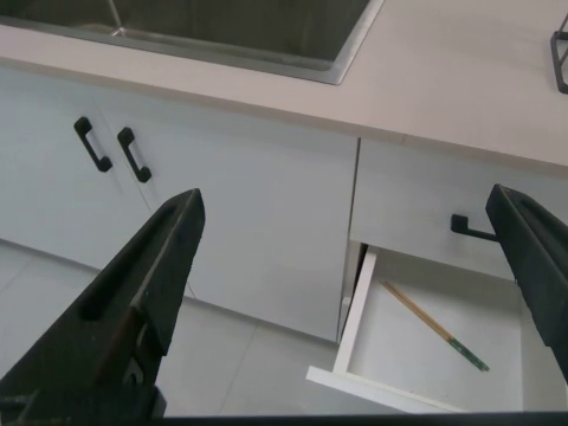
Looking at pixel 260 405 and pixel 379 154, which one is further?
pixel 260 405

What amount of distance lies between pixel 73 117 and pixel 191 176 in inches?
7.22

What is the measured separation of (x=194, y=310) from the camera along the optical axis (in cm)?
104.1

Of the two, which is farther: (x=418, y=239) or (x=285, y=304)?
(x=285, y=304)

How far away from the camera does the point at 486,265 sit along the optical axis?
521 millimetres

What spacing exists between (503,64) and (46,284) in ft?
3.980

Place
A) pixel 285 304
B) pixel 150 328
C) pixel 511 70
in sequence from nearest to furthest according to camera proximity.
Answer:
pixel 150 328, pixel 511 70, pixel 285 304

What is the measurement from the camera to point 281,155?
0.497 m

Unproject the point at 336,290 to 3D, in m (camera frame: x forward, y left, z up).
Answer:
(0.725, -0.098, -0.145)

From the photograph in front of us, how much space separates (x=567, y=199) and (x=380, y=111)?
0.221 m

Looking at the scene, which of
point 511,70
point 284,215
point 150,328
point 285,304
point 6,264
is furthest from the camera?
point 6,264

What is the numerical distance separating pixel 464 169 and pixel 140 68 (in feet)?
1.281

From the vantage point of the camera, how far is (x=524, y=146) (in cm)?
36.9

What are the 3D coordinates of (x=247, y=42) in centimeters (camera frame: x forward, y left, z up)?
(85.1, 7.8, 36.9)

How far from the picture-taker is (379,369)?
0.645m

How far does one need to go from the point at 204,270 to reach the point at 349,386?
17.87 inches

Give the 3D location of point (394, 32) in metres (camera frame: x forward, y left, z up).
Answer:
(0.535, -0.154, 0.253)

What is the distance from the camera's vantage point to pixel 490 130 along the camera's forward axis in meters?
0.387

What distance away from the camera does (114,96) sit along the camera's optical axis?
521mm

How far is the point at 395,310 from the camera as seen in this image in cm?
71.0

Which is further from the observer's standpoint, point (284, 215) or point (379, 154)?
point (284, 215)

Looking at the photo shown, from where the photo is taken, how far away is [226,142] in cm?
51.2

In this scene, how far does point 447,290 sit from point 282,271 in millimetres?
323
